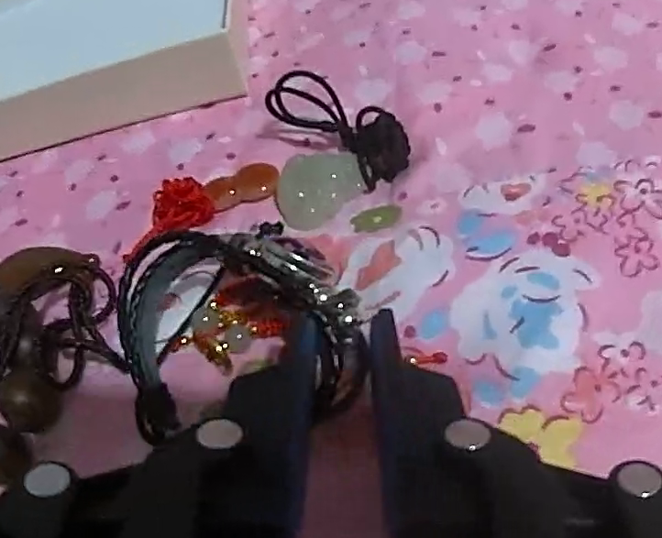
Operator: Find the distance between the surface at (x=435, y=218) and the camera.
Robot: Approximately 17.3cm.
Operator: What's the camera's distance to the surface at (x=7, y=150)?
Robot: Approximately 23.5cm.
Operator: If you stretched a string from the surface at (x=435, y=218) straight to the surface at (x=49, y=52), how long would it be?
Robot: Approximately 28.1cm.
Operator: How far away does the surface at (x=587, y=468) sit from the point where this was shot?
Robot: Approximately 11.7cm.
Operator: What depth would a depth sensor at the camera report for the surface at (x=654, y=314)?
Robot: Approximately 13.7cm.
Operator: Determine whether the surface at (x=406, y=510) is positioned at a distance of less than 5cm from the camera.
Robot: No.
Operator: Guess how far the surface at (x=49, y=52) is from the lens.
Robot: Approximately 31.1cm.
